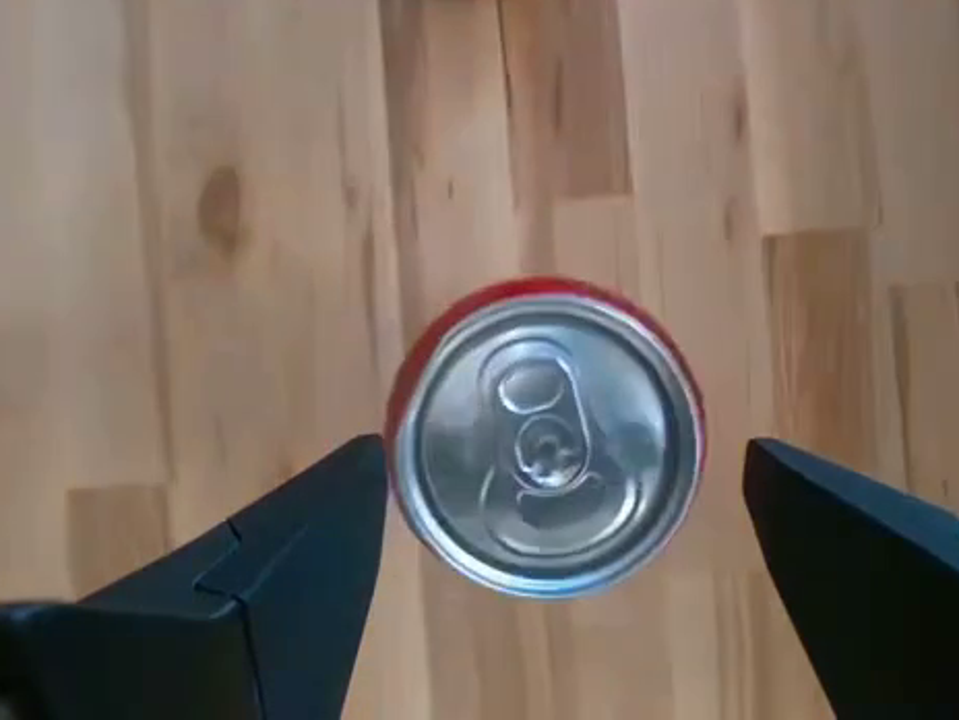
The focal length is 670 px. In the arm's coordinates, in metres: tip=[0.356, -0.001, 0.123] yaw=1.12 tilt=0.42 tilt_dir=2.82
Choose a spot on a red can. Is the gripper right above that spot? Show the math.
Red can: at (544, 441)
Going straight down, the gripper lands at: (581, 458)
Error right in the image ≈ -0.007 m
Error up in the image ≈ 0.003 m
Image right, in the arm's axes = (cos(yaw), sin(yaw)) = (cos(1.12), sin(1.12)) = (0.436, 0.900)
Image up, in the arm's axes = (-sin(yaw), cos(yaw)) = (-0.900, 0.436)
Move = error right * image right + error up * image up = -0.007 * (0.436, 0.900) + 0.003 * (-0.900, 0.436) = (-0.006, -0.005) m
New position = tip + move = (0.356, -0.001) + (-0.006, -0.005) = (0.350, -0.006) m
Distance to move = sqrt((-0.006)^2 + (-0.005)^2) = 0.008 m
Lined up (within 0.02 m)? 0.008 < 0.02, so yes
